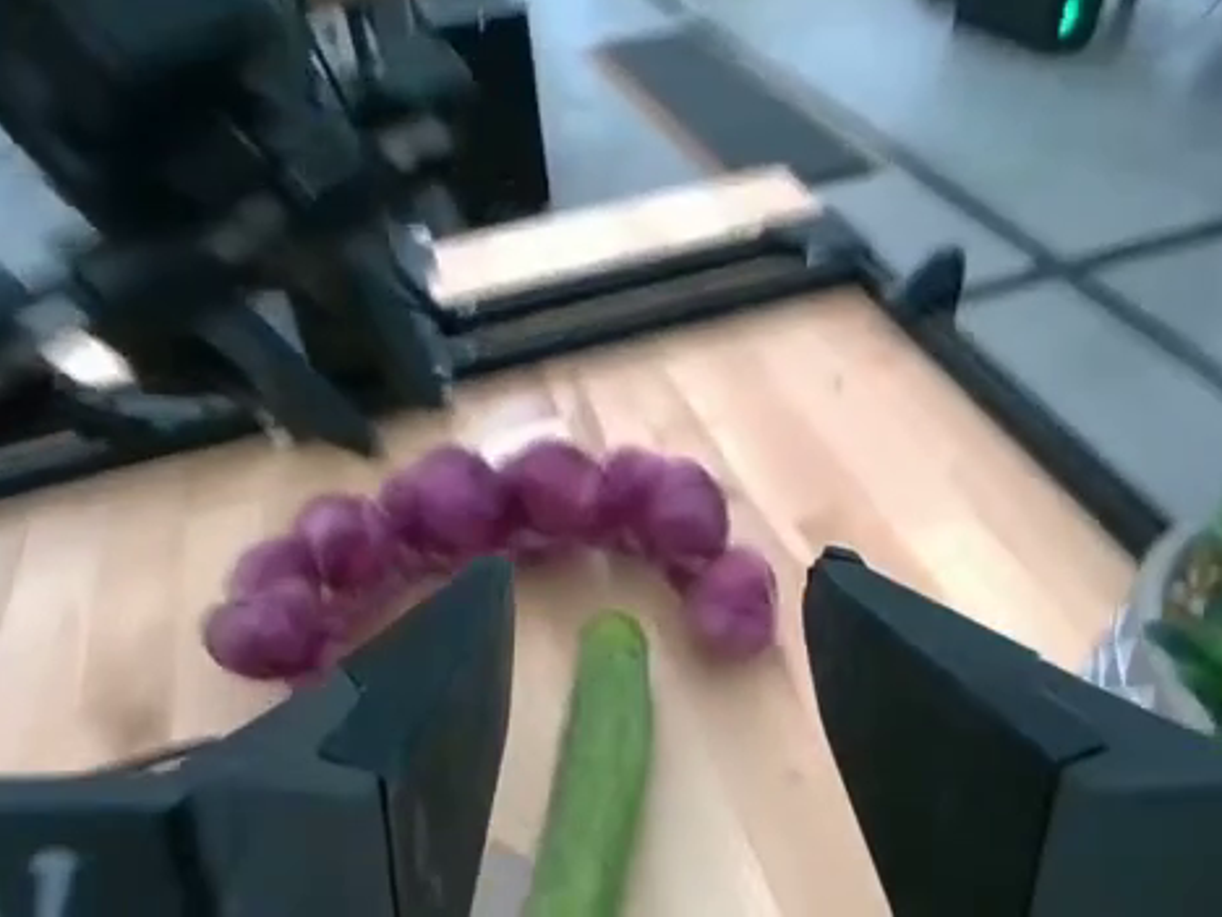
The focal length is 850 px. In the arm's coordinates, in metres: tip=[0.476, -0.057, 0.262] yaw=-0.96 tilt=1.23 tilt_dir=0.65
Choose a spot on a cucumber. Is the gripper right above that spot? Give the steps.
Cucumber: at (594, 753)
Going straight down, the gripper lands: below the image
Offset right in the image ≈ -0.036 m
Offset up in the image ≈ 0.108 m
Image right, in the arm's axes = (cos(yaw), sin(yaw)) = (cos(-0.96), sin(-0.96)) = (0.574, -0.819)
Image up, in the arm's axes = (-sin(yaw), cos(yaw)) = (0.819, 0.574)
Move = offset right × image right + offset up × image up = -0.036 × (0.574, -0.819) + 0.108 × (0.819, 0.574) = (0.068, 0.091) m
New position = tip + move = (0.476, -0.057) + (0.068, 0.091) = (0.544, 0.034) m
Length of the move = √(0.068² + 0.091²) = 0.114 m
Lined up (within 0.02 m)? 0.114 ≥ 0.02, so no
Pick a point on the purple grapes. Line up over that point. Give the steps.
Purple grapes: at (502, 526)
Going straight down, the gripper lands: below the image
Offset right in the image ≈ -0.080 m
Offset up in the image ≈ 0.222 m
Image right, in the arm's axes = (cos(yaw), sin(yaw)) = (cos(-0.96), sin(-0.96)) = (0.574, -0.819)
Image up, in the arm's axes = (-sin(yaw), cos(yaw)) = (0.819, 0.574)
Move = offset right × image right + offset up × image up = -0.080 × (0.574, -0.819) + 0.222 × (0.819, 0.574) = (0.136, 0.193) m
New position = tip + move = (0.476, -0.057) + (0.136, 0.193) = (0.612, 0.136) m
Length of the move = √(0.136² + 0.193²) = 0.236 m
Already lined up (within 0.02 m)? 0.236 ≥ 0.02, so no
